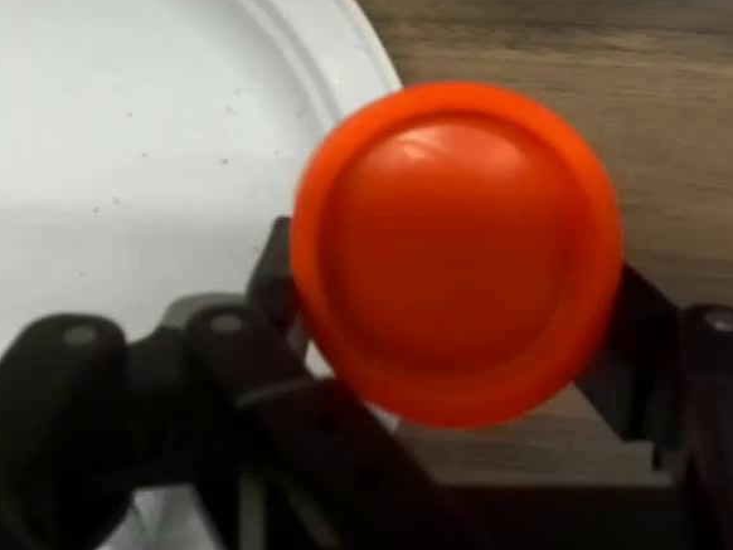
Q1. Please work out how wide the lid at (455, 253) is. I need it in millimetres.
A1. 53 mm

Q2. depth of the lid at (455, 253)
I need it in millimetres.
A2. 147 mm

